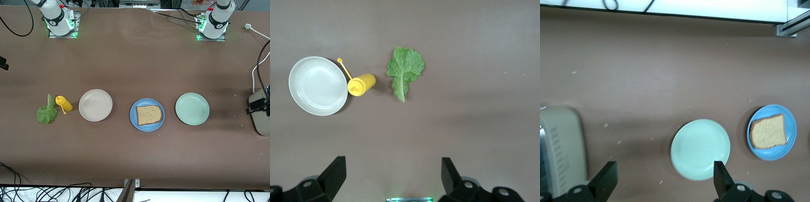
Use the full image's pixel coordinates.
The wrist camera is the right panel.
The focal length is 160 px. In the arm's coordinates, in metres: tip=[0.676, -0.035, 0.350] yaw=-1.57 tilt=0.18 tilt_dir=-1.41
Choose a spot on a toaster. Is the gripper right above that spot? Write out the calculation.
Toaster: pixel (560, 147)
Going straight down, the gripper lands at: (653, 116)
Gap right in the picture ≈ -0.202 m
Gap up in the picture ≈ -0.039 m
Picture right, in the arm's axes = (cos(yaw), sin(yaw)) = (cos(-1.57), sin(-1.57)) = (0.001, -1.000)
Picture up, in the arm's axes = (-sin(yaw), cos(yaw)) = (1.000, 0.001)
Move = gap right × picture right + gap up × picture up = -0.202 × (0.001, -1.000) + (-0.039) × (1.000, 0.001) = (-0.039, 0.202) m
Target = tip + move = (0.676, -0.035) + (-0.039, 0.202) = (0.637, 0.167) m
Length of the move = √((-0.039)² + 0.202²) = 0.206 m
Lined up (within 0.02 m)? 0.206 ≥ 0.02, so no
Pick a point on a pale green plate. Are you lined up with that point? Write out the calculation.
Pale green plate: pixel (700, 149)
Going straight down, the gripper lands at: (653, 116)
Gap right in the picture ≈ 0.150 m
Gap up in the picture ≈ -0.117 m
Picture right, in the arm's axes = (cos(yaw), sin(yaw)) = (cos(-1.57), sin(-1.57)) = (0.001, -1.000)
Picture up, in the arm's axes = (-sin(yaw), cos(yaw)) = (1.000, 0.001)
Move = gap right × picture right + gap up × picture up = 0.150 × (0.001, -1.000) + (-0.117) × (1.000, 0.001) = (-0.117, -0.150) m
Target = tip + move = (0.676, -0.035) + (-0.117, -0.150) = (0.559, -0.185) m
Length of the move = √((-0.117)² + (-0.150)²) = 0.190 m
Lined up (within 0.02 m)? 0.190 ≥ 0.02, so no
